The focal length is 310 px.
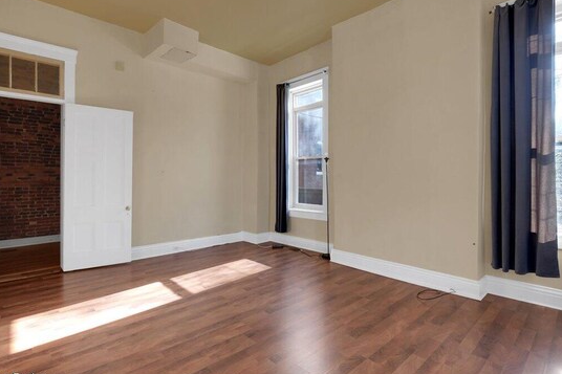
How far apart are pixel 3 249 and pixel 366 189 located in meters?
5.96

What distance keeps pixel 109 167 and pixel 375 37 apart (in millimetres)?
3800

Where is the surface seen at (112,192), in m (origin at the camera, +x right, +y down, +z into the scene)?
(-2.24, 0.07, 4.09)

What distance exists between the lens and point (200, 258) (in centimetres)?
457

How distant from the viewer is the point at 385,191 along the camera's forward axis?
152 inches

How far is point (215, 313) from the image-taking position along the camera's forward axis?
9.09ft

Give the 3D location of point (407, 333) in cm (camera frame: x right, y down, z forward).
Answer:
(96, 111, 250)

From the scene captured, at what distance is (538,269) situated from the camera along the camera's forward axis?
293cm

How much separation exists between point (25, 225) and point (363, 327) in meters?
6.08

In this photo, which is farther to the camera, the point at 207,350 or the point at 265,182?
the point at 265,182

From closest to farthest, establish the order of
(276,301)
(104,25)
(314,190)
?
(276,301) < (104,25) < (314,190)

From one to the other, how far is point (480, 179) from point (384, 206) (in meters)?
1.03

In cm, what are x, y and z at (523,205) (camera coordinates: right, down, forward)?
(221, 17, 299)

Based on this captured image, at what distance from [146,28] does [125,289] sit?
11.4 ft

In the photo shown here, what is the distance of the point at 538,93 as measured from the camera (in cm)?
288

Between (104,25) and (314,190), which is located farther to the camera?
(314,190)

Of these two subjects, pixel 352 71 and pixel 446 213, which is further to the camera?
pixel 352 71

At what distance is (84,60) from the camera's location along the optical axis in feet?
12.9

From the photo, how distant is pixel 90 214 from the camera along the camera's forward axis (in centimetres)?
392

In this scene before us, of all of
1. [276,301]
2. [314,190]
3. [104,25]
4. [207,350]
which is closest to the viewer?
[207,350]

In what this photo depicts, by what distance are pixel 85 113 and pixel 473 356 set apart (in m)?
4.57

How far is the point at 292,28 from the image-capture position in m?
4.39

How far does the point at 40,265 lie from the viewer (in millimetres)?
4141
